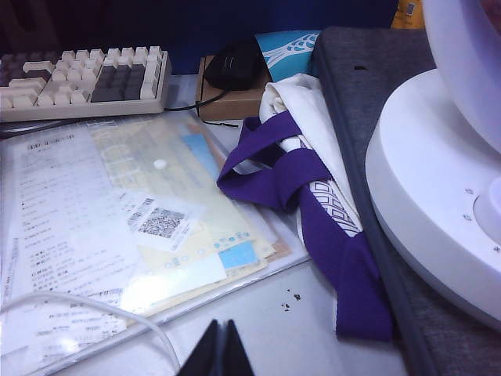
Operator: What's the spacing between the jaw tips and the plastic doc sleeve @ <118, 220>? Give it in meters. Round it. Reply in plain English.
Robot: The distance from the fingertips to the plastic doc sleeve @ <118, 220> is 0.23 meters.
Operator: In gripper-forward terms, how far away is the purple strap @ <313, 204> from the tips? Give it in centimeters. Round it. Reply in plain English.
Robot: In the gripper's forward direction, the gap from the tips to the purple strap @ <313, 204> measures 16 centimeters.
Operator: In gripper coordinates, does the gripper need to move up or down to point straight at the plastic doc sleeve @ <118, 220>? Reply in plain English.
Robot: In the gripper frame, pointing straight at the plastic doc sleeve @ <118, 220> requires the gripper to move down.
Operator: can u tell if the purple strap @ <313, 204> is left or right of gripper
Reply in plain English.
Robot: The purple strap @ <313, 204> is positioned to the gripper's right.
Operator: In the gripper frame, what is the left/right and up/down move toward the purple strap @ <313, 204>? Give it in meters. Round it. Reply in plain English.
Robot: The in-plane displacement from the gripper axis to the purple strap @ <313, 204> amounts to 0.05 meters right and 0.07 meters down.
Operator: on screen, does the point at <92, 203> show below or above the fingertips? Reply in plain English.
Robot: The point at <92, 203> appears above the fingertips in the shot.
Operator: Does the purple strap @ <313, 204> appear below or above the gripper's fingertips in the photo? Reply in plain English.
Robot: In the photo, the purple strap @ <313, 204> is above the gripper's fingertips.
